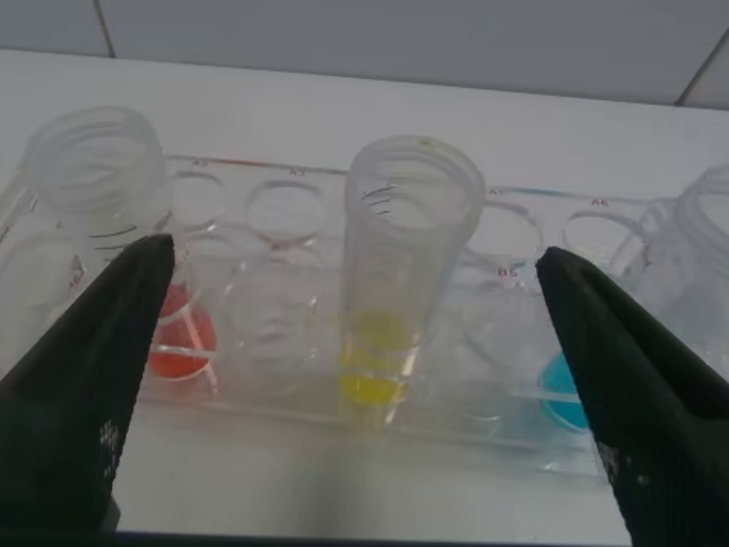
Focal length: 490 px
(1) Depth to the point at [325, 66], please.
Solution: 34.6 centimetres
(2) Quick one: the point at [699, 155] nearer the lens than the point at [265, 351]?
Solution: No
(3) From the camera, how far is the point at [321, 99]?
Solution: 33.4 centimetres
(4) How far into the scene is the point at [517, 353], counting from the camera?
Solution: 21.6 centimetres
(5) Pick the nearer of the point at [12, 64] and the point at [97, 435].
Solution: The point at [97, 435]
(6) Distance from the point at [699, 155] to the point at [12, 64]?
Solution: 47.7 centimetres
